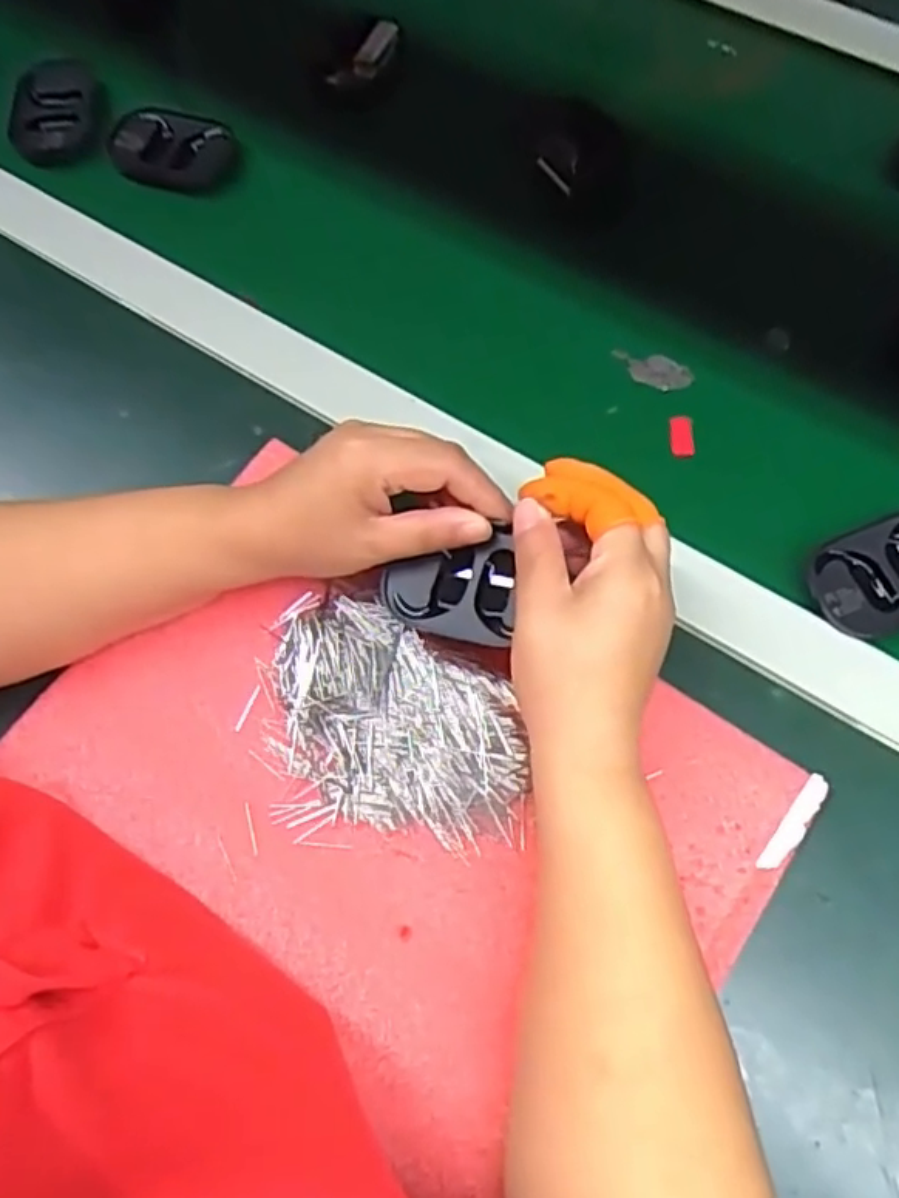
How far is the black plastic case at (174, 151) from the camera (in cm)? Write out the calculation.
Endpoints: (110, 135), (236, 166)
Actual size ≈ 9.1 cm
Apparent size = √((236 − 110)² + (166 − 135)²) = 130 px
Focal length ≈ 860 px
Distance from the camera = focal length × actual size / apparent size = 860 × 9.1 / 130 = 60.2 cm
